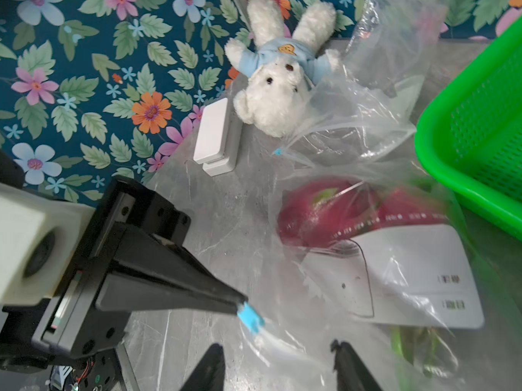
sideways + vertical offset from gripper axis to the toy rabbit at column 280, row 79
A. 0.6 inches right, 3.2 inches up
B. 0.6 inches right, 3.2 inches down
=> A
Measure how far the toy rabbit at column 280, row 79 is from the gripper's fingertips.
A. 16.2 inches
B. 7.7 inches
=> A
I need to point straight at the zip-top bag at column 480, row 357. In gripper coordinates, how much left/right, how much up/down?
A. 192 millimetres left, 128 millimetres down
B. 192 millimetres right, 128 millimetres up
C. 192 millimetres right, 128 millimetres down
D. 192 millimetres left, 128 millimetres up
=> C
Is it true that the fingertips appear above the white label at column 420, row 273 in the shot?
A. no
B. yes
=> A
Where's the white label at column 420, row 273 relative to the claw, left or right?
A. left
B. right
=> B
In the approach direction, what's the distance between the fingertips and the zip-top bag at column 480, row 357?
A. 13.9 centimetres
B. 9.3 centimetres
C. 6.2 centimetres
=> B
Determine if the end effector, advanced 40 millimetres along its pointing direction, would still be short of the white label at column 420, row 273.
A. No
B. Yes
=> B
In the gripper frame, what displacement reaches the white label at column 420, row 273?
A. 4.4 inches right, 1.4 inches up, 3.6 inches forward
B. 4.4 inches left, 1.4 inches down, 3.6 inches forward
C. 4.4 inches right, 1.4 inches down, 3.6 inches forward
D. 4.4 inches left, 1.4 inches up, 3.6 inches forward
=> C
